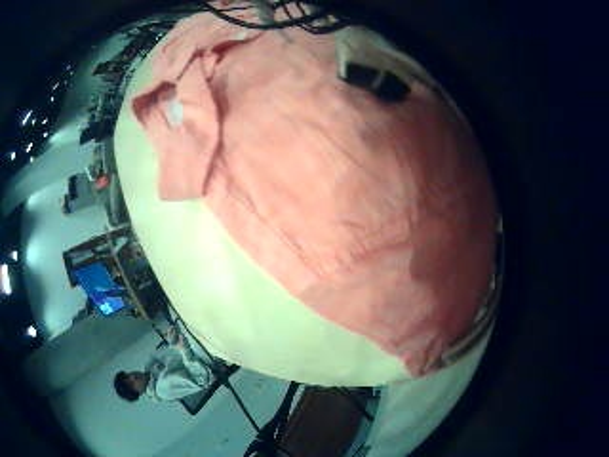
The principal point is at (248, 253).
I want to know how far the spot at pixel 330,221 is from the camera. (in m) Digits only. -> 0.07
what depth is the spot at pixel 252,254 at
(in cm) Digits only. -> 10
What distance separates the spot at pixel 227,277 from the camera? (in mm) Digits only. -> 134
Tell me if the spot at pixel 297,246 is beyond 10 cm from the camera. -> No
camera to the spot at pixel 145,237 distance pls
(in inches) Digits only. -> 10
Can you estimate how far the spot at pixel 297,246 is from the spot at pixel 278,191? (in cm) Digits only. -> 4
